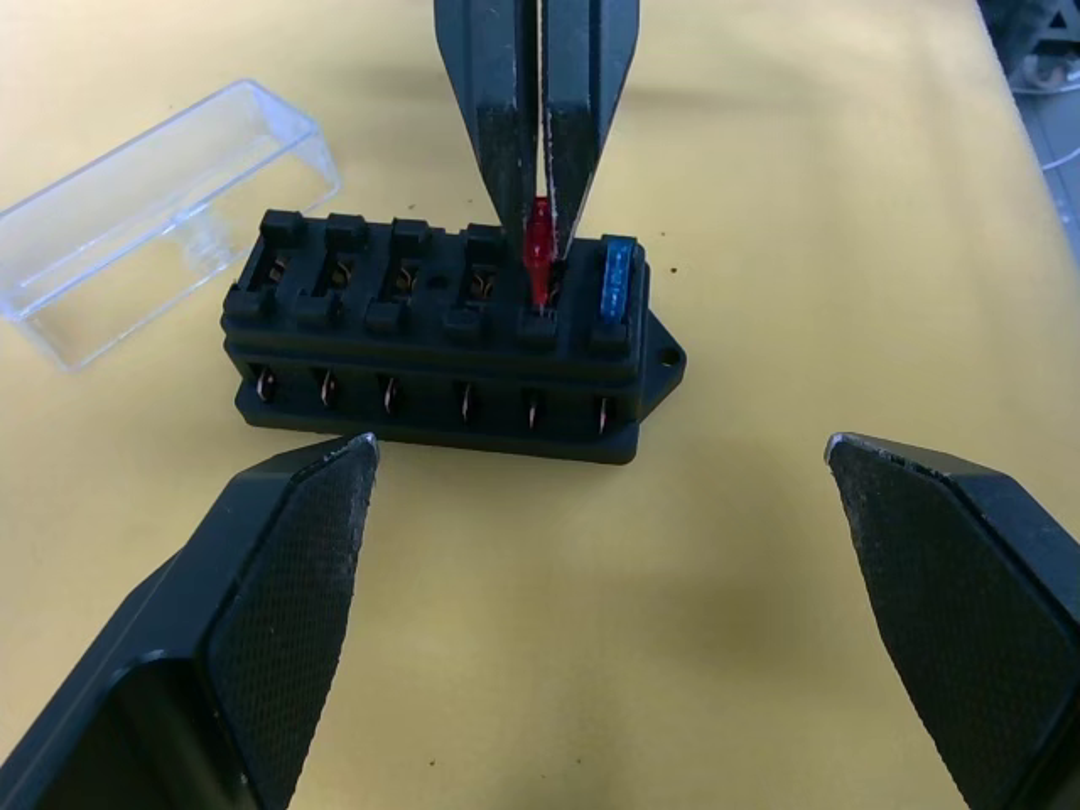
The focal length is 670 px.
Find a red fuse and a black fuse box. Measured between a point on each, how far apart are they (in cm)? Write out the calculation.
Red fuse: at (542, 232), depth ≈ 12.4 cm
Black fuse box: at (402, 333), depth ≈ 13.5 cm
Gap in the image plane ≈ 3.3 cm
Depth gap = 13.5 − 12.4 = 1.1 cm
Straight-line distance = √(gap in the image plane² + depth gap²) = √(3.3² + 1.1²) = 3.5 cm
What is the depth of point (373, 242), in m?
0.15
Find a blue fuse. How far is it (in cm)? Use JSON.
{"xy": [620, 248], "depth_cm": 13.4}
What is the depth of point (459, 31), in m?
0.11
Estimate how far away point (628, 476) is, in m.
0.14
